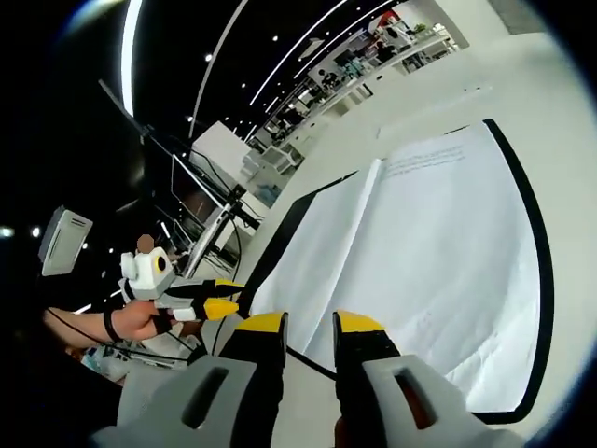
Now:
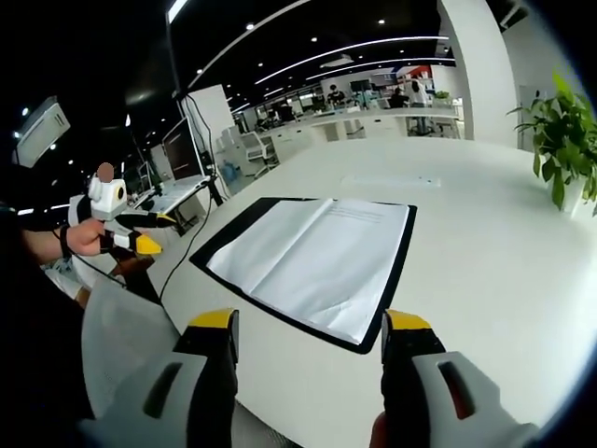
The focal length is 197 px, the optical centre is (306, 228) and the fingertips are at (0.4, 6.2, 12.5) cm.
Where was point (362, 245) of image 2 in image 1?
[463, 201]
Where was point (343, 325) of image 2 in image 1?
[492, 392]
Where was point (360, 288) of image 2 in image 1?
[505, 297]
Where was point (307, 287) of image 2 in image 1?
[404, 327]
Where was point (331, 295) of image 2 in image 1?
[453, 329]
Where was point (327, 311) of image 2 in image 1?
[454, 373]
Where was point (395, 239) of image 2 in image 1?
[503, 168]
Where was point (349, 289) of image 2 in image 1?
[485, 302]
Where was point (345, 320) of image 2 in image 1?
[494, 380]
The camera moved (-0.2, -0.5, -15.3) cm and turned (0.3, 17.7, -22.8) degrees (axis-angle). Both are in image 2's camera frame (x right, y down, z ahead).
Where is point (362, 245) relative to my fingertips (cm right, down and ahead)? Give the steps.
Match in image 1: (463, 201)
Lens distortion: too large to triangulate
Estimated depth ≈ 32.1 cm
Right of the camera ≈ 9.4 cm
Down from the camera ≈ 3.0 cm
Offset = (right, down, depth) − fingertips = (9.4, 3.0, 32.1) − (0.4, 6.2, 12.5) = (9.0, -3.2, 19.6) cm
If I closed now, would that point be between the fingertips? no
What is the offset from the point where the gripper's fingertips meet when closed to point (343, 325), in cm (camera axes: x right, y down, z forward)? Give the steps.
Match in image 1: (492, 392)
Lens distortion: too large to triangulate
Estimated depth ≈ 20.9 cm
Right of the camera ≈ 4.4 cm
Down from the camera ≈ 11.4 cm
Offset = (right, down, depth) − fingertips = (4.4, 11.4, 20.9) − (0.4, 6.2, 12.5) = (4.0, 5.2, 8.4) cm
If I closed now, would that point be between the fingertips? no
